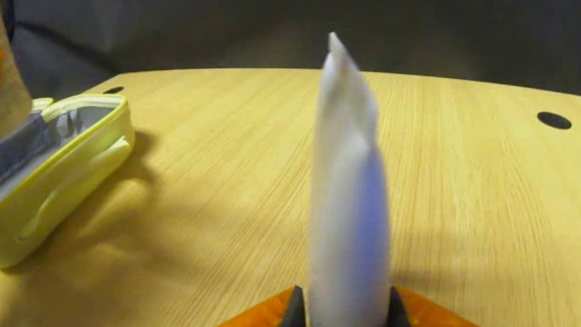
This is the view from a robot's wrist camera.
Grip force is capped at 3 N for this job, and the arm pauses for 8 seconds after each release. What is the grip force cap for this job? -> 3 N
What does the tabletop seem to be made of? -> Light-coloured wood
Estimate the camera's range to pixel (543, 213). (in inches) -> The camera depth at pixel (543, 213) is 8.4 inches.
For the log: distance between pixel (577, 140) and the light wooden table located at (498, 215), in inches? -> The distance separating pixel (577, 140) and the light wooden table located at (498, 215) is roughly 8.2 inches.
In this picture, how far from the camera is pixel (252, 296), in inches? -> The distance from the camera to pixel (252, 296) is 7.7 inches.
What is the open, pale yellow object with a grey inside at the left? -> A soft pouch or case
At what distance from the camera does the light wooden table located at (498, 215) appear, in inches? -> The z-distance from the camera to the light wooden table located at (498, 215) is 8.8 inches.
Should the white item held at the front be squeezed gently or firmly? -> Gently
